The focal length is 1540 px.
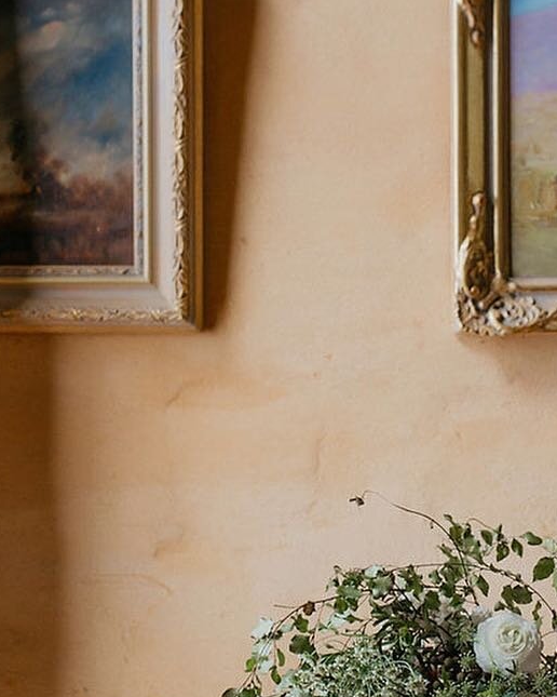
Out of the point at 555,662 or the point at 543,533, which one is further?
the point at 543,533

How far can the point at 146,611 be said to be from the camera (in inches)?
129

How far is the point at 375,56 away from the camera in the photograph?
10.7 ft

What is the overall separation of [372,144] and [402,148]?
6cm

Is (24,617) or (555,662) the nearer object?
(555,662)

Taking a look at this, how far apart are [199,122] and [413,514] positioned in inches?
36.7

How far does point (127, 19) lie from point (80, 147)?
28 cm

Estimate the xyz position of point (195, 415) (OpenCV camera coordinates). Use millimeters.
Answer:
(-174, 143, 3281)

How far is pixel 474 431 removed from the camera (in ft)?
10.6

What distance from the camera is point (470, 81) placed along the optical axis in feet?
10.5

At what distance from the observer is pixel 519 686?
238 cm

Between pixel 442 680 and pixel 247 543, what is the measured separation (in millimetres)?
931

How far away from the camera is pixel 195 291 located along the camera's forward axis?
3.23 metres

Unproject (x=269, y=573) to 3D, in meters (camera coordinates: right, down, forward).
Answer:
(-0.02, 0.48, 3.26)

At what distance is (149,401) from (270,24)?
32.8 inches

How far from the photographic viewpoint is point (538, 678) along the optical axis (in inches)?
94.3

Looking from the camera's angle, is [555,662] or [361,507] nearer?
[555,662]

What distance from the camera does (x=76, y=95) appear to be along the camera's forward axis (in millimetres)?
3253

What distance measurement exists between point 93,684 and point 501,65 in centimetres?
156

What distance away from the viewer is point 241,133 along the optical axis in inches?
129

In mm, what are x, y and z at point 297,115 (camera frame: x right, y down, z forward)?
(41, -489, 3273)
